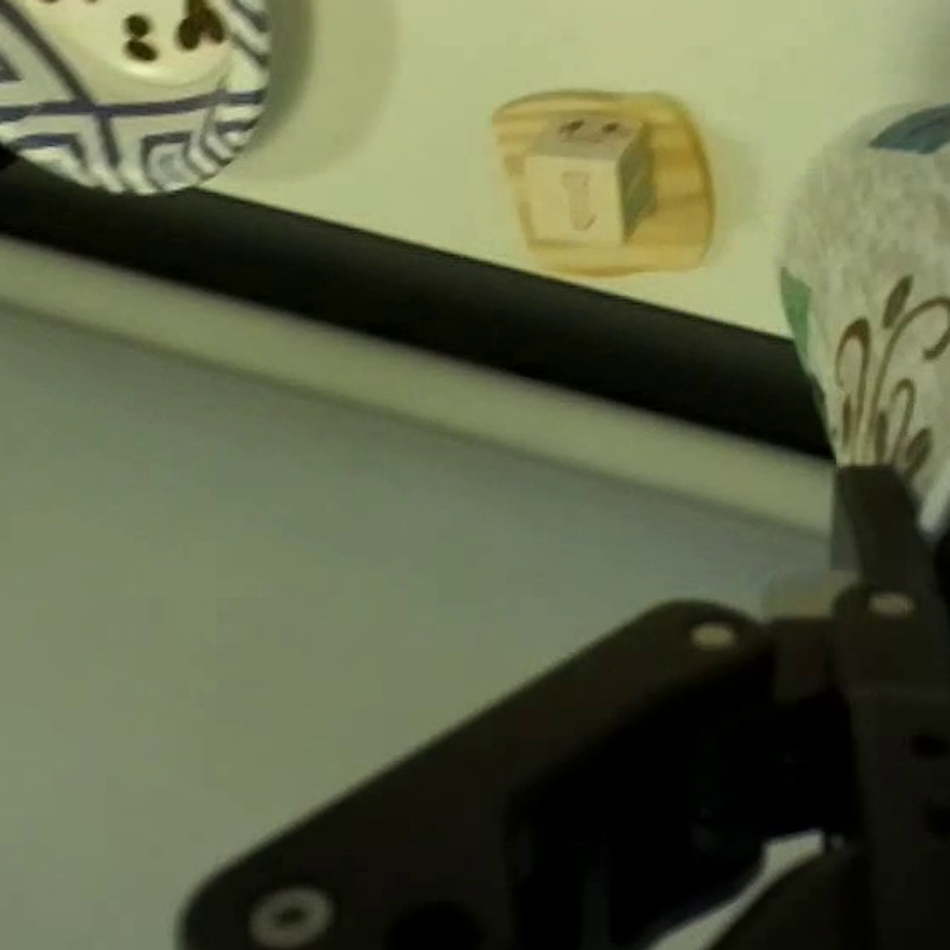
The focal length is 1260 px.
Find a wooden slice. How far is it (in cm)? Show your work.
Position in the image: (677, 202)
Opposite edges: (597, 92), (615, 277)
Size in pixels = √((615 − 597)² + (277 − 92)²) = 186 px
Actual size ≈ 6.2 cm
Depth = focal length × actual size / size in pixels = 1260 × 6.2 / 186 = 42.0 cm
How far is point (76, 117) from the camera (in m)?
0.444
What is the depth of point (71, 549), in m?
0.461
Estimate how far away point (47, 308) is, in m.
0.550
